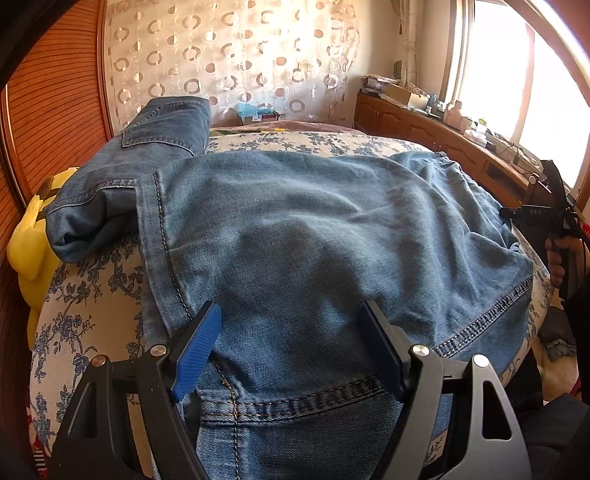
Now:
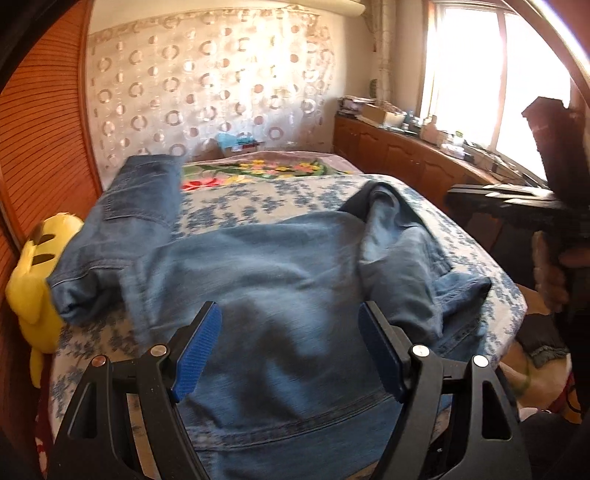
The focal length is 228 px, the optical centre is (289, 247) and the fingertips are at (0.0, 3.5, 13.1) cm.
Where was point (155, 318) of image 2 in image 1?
[174, 239]
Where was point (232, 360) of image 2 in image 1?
[274, 297]
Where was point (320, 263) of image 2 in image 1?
[369, 201]
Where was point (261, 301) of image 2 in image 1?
[312, 224]
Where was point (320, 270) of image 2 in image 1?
[371, 207]
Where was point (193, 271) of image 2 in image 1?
[227, 185]
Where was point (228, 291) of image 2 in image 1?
[271, 210]
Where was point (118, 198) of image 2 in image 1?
[138, 129]
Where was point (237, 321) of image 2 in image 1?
[283, 247]
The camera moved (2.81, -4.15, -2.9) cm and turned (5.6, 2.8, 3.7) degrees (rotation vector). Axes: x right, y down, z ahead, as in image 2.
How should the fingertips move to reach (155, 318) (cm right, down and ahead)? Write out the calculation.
Match in image 1: (174, 239)
Lens distortion: too large to triangulate
Estimated depth ≈ 13.9 cm
Right of the camera ≈ -9.8 cm
Down from the camera ≈ 5.2 cm
Offset = (right, down, depth) − fingertips = (-9.8, 5.2, 13.9) − (0.0, 3.5, 13.1) = (-9.8, 1.7, 0.8) cm
Between the fingers? no
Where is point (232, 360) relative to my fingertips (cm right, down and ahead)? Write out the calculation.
Match in image 1: (274, 297)
Lens distortion: too large to triangulate
Estimated depth ≈ 13.8 cm
Right of the camera ≈ -3.9 cm
Down from the camera ≈ 7.7 cm
Offset = (right, down, depth) − fingertips = (-3.9, 7.7, 13.8) − (0.0, 3.5, 13.1) = (-3.9, 4.2, 0.7) cm
Between the fingers? no
